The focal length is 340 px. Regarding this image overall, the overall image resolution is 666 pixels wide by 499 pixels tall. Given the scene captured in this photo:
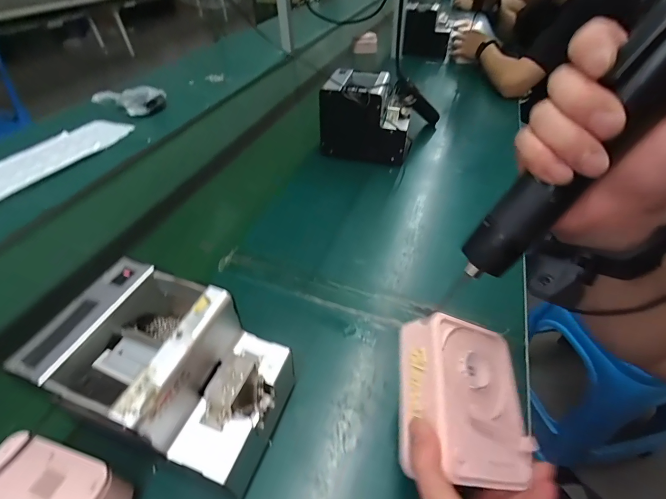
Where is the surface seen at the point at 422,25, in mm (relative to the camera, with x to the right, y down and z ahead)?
(326, -818, 1253)

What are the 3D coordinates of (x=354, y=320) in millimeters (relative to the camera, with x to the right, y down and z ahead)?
(29, 96, 465)

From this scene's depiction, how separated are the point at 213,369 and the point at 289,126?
0.781 m

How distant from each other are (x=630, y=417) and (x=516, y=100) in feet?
2.956

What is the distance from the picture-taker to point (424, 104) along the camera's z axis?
816mm

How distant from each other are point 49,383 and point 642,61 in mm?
418

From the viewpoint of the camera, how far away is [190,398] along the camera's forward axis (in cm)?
30.4

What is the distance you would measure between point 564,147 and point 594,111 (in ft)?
0.067

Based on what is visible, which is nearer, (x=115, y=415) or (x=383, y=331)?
(x=115, y=415)

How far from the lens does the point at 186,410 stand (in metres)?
0.297

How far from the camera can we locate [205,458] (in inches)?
10.90

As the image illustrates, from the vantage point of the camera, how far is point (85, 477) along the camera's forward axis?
284 mm

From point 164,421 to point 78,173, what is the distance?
75.2 cm

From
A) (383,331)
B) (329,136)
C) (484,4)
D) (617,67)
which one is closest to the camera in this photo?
(617,67)

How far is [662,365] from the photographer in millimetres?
315

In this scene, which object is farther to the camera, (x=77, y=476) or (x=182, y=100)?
(x=182, y=100)

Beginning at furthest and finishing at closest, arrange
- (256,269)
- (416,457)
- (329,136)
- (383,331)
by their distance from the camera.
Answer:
(329,136)
(256,269)
(383,331)
(416,457)

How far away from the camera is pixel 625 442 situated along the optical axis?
34.03 inches

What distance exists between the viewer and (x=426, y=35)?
1283 millimetres

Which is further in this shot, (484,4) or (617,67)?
(484,4)

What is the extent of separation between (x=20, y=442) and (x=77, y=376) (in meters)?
0.128

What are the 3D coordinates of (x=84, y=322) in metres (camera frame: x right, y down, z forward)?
(-0.208, 0.062, 0.287)

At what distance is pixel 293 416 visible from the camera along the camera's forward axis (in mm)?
373
